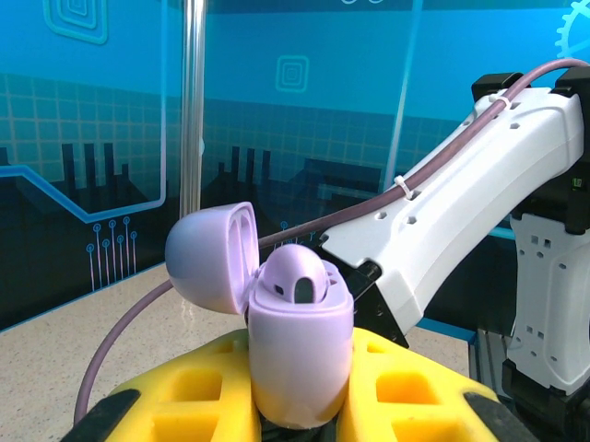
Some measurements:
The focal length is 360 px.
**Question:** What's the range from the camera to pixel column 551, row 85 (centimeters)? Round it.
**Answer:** 60

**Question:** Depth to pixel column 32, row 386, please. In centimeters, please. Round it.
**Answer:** 47

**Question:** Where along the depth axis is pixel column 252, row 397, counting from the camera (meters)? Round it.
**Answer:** 0.06

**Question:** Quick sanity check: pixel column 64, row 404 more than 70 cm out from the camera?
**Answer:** No.

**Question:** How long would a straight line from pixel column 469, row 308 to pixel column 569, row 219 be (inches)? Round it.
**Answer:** 20

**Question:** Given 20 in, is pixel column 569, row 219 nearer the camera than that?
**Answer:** Yes.

